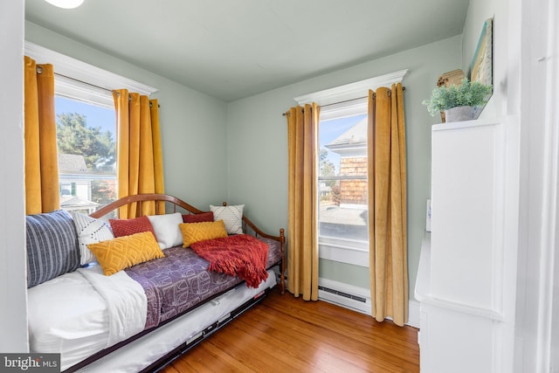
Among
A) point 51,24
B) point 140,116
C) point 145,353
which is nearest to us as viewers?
point 145,353

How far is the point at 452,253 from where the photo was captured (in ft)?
2.81

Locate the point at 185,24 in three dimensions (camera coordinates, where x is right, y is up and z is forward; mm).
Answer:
(-743, 1278, 1796)

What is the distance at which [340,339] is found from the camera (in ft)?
6.40

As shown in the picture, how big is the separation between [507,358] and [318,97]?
2464 mm

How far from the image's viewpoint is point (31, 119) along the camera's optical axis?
170cm

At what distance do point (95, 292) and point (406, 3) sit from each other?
2.79 meters

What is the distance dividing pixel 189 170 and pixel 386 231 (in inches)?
96.4

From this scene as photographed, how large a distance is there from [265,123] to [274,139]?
28cm

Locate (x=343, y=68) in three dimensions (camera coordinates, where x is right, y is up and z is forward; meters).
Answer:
(0.70, 1.29, 2.49)

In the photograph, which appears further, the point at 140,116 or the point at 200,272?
the point at 140,116

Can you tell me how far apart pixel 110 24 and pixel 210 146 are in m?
1.67

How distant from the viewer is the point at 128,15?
169 centimetres

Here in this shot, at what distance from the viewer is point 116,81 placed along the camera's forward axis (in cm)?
225

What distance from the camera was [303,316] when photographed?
229 centimetres

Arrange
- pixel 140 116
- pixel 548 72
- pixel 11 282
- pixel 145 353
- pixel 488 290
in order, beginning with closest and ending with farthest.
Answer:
1. pixel 11 282
2. pixel 548 72
3. pixel 488 290
4. pixel 145 353
5. pixel 140 116

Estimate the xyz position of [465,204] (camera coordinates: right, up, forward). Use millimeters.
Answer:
(682, -67, 834)

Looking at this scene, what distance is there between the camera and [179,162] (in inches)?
113

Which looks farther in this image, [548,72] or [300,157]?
[300,157]

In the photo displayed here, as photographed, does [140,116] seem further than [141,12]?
Yes

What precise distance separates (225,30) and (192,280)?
2.02 metres

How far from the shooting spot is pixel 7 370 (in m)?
0.32

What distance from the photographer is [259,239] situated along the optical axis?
275 cm
